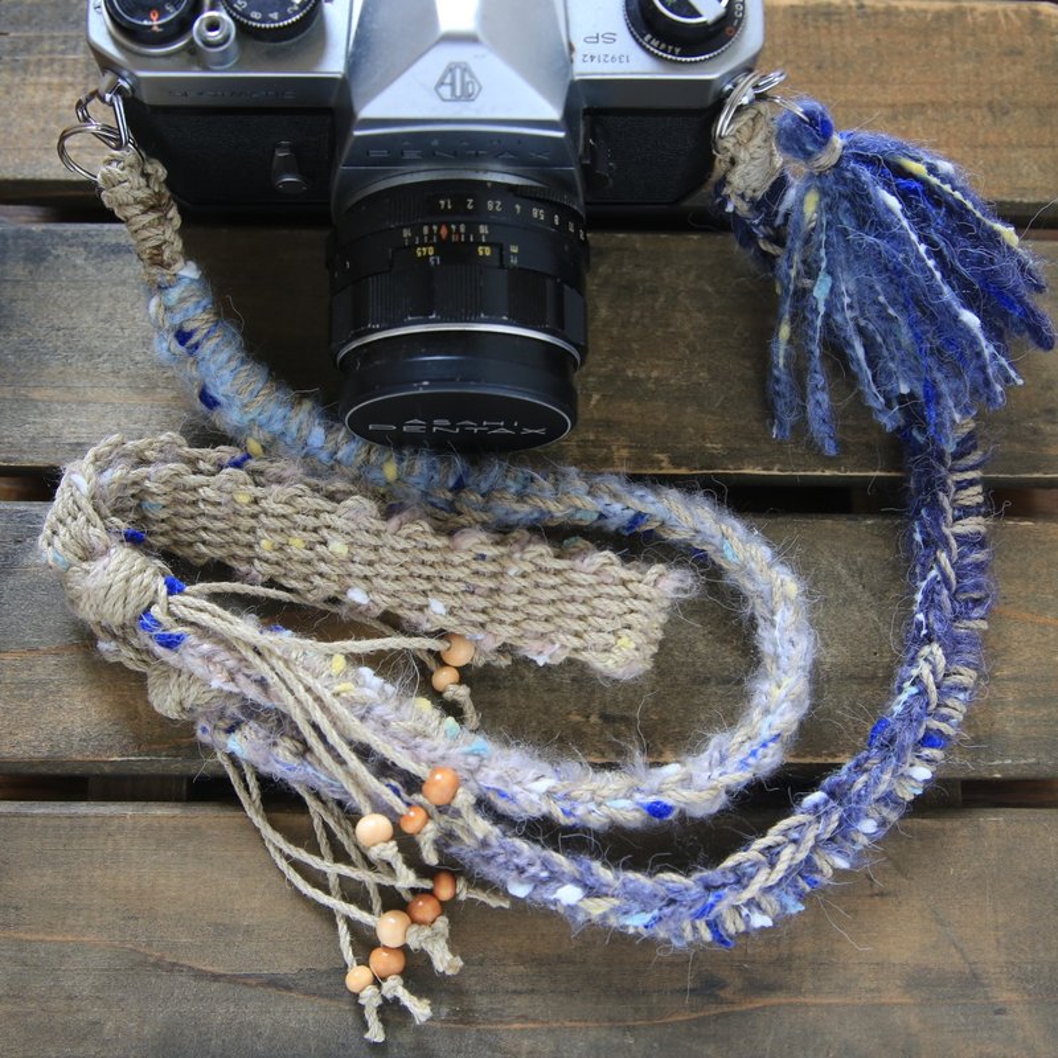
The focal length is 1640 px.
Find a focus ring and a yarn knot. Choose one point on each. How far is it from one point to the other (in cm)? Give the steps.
Focus ring: at (462, 302), depth ≈ 37.2 cm
Yarn knot: at (808, 138), depth ≈ 39.5 cm
Difference across the image ≈ 9.3 cm
Depth difference = 39.5 - 37.2 = 2.3 cm
Straight-line distance = √(difference across the image² + depth difference²) = √(9.3² + 2.3²) = 9.6 cm
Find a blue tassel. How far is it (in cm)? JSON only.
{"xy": [890, 282], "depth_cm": 40.5}
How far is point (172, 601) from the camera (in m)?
0.39
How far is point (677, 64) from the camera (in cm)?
37.4
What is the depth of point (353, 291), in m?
0.38
